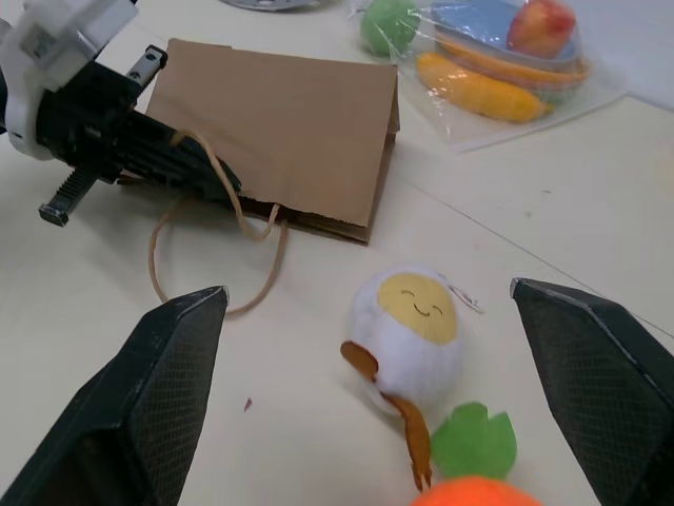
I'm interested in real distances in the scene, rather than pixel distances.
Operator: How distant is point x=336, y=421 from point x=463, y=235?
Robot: About 7.1 in.
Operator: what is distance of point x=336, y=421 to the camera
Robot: About 8.5 in.
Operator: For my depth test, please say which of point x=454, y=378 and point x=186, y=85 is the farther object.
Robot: Point x=186, y=85.
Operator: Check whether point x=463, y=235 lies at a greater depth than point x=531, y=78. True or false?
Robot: False.
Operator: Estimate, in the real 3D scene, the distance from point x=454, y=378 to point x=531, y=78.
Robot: About 14.9 in.
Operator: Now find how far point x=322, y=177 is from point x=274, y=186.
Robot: About 1.4 in.
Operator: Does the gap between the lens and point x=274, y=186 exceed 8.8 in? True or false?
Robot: True.
